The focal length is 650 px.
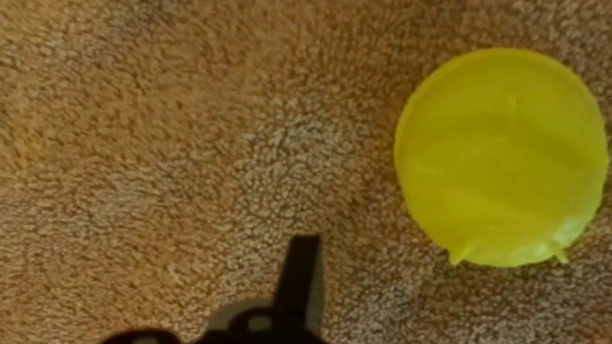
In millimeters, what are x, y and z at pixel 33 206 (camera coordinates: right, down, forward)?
(-88, 11, 224)

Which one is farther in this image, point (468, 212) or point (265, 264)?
point (265, 264)

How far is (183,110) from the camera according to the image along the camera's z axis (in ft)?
0.663

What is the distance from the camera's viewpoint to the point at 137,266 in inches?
8.79

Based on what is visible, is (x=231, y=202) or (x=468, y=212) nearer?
(x=468, y=212)

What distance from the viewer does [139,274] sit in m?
0.224

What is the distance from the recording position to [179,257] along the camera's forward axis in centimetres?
21.9

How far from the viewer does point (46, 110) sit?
21.2cm

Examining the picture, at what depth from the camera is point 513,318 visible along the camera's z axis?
201 millimetres

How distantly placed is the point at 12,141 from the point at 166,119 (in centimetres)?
5.3

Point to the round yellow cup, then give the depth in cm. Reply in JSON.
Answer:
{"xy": [500, 156], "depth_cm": 16.7}

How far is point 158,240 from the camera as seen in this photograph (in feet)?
0.718

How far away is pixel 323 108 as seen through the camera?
0.630 feet

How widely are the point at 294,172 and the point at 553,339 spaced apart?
9.9 cm

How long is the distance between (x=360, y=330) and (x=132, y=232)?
3.21 inches

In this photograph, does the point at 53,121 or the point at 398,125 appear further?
the point at 53,121

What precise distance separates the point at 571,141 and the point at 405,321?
0.272ft

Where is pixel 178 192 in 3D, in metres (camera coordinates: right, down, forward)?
(-0.040, 0.006, 0.211)
